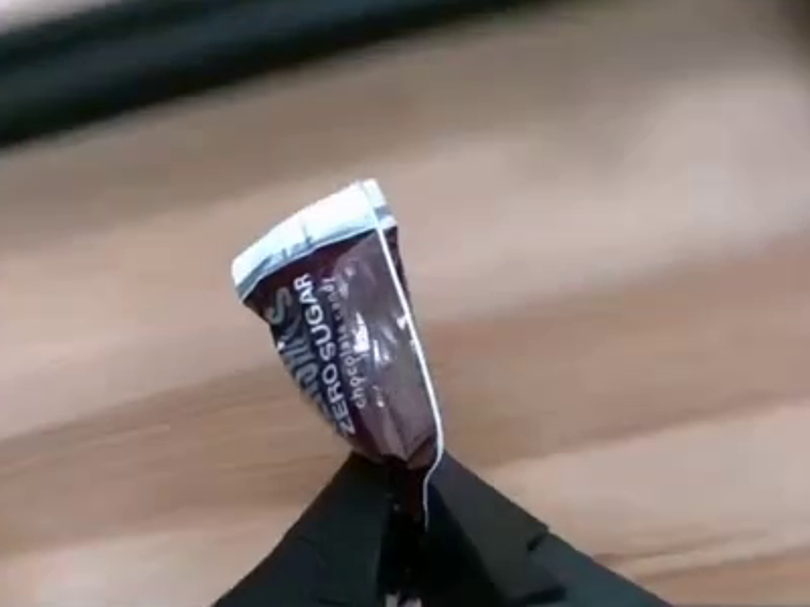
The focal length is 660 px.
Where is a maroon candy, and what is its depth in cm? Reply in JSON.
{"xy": [351, 344], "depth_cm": 9.7}
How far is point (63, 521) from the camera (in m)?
0.15
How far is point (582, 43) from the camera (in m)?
0.14
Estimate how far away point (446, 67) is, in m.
0.15
